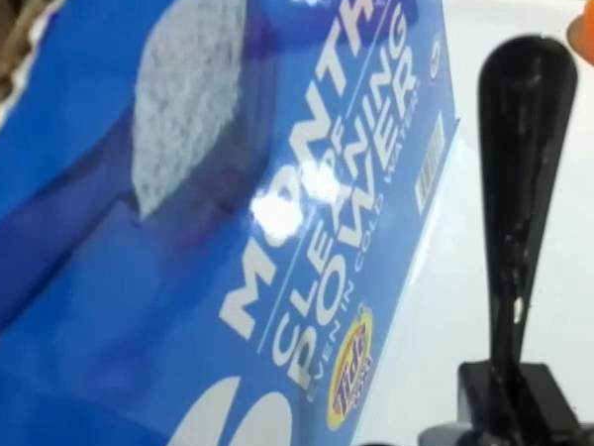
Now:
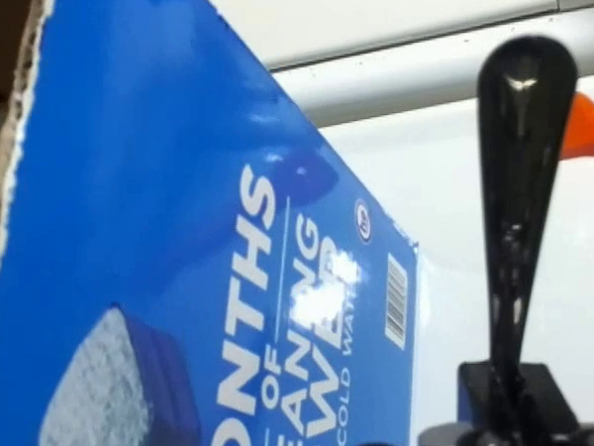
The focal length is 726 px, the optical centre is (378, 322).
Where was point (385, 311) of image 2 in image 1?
[420, 167]
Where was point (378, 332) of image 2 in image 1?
[410, 185]
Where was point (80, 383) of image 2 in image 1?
[195, 13]
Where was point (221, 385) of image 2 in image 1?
[296, 124]
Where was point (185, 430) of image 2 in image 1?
[257, 149]
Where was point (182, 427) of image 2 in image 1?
[256, 144]
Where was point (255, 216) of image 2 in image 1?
out of view
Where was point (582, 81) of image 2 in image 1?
out of view
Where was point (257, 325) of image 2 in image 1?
[338, 88]
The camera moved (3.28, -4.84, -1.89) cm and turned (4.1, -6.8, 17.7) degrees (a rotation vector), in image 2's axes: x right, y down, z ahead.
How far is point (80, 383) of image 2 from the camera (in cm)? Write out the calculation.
In image 1: (195, 13)
Lens distortion: small
Without the rotation = (195, 13) rotated by (-4.1, 6.8, -17.7) degrees = (214, 133)
Parallax in y = 133 - 383 = -250 px
Pixels from centre = 133 - 322 = -189 px
Depth = (focal length · move down - pixels from centre · move ahead) / parallax = (726 · (-4.84) - (-189) · (-1.89)) / (-250) = (-3513.84 - 357.21) / (-250) = -3871.05 / (-250) = 15.5 cm
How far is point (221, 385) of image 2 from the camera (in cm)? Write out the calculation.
In image 1: (296, 124)
Lens distortion: small
Without the rotation = (296, 124) rotated by (-4.1, 6.8, -17.7) degrees = (335, 200)
Parallax in y = 200 - 385 = -185 px
Pixels from centre = 200 - 322 = -122 px
Depth = (focal length · move down - pixels from centre · move ahead) / parallax = (726 · (-4.84) - (-122) · (-1.89)) / (-185) = (-3513.84 - 230.58) / (-185) = -3744.42 / (-185) = 20.2 cm
